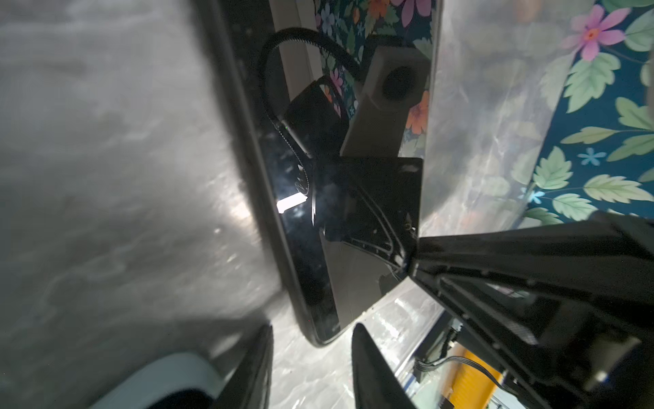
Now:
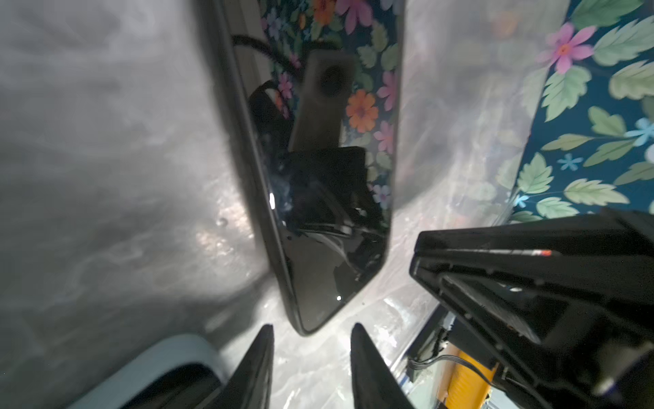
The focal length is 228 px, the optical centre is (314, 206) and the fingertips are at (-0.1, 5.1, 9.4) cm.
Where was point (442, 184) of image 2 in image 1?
[459, 181]
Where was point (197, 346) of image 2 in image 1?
[196, 367]
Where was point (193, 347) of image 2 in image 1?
[191, 369]
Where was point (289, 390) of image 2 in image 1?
[293, 400]
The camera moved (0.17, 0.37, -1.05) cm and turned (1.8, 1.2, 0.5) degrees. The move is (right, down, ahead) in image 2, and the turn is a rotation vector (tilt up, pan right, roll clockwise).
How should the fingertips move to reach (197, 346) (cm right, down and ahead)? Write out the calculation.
In image 1: (196, 367)
Lens distortion: small
Without the rotation = (196, 367) rotated by (-1.8, -1.2, -0.5) degrees = (189, 381)
Parallax in y = 381 − 346 = 35 px
Pixels from centre = 381 − 206 = 175 px
Depth = (focal length × move down − pixels from centre × move ahead) ÷ parallax = (228 × 0.37 − 175 × (-1.05)) ÷ 35 = (84.36 − (-183.75)) ÷ 35 = 268.11 ÷ 35 = 7.7 cm
Right of the camera ≈ -3.9 cm
Down from the camera ≈ 4.4 cm
Offset = (right, down, depth) − fingertips = (-3.9, 4.4, 7.7) − (-0.1, 5.1, 9.4) = (-3.8, -0.7, -1.7) cm
Would closing now pinch that exact spot? maybe
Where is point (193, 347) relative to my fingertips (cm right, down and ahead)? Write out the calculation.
In image 1: (191, 369)
Lens distortion: small
Without the rotation = (191, 369) rotated by (-1.8, -1.2, -0.5) degrees = (183, 383)
Parallax in y = 383 − 347 = 36 px
Pixels from centre = 383 − 206 = 177 px
Depth = (focal length × move down − pixels from centre × move ahead) ÷ parallax = (228 × 0.37 − 177 × (-1.05)) ÷ 36 = (84.36 − (-185.85)) ÷ 36 = 270.21 ÷ 36 = 7.5 cm
Right of the camera ≈ -3.9 cm
Down from the camera ≈ 4.3 cm
Offset = (right, down, depth) − fingertips = (-3.9, 4.3, 7.5) − (-0.1, 5.1, 9.4) = (-3.8, -0.8, -1.9) cm
Would closing now pinch that exact spot? maybe
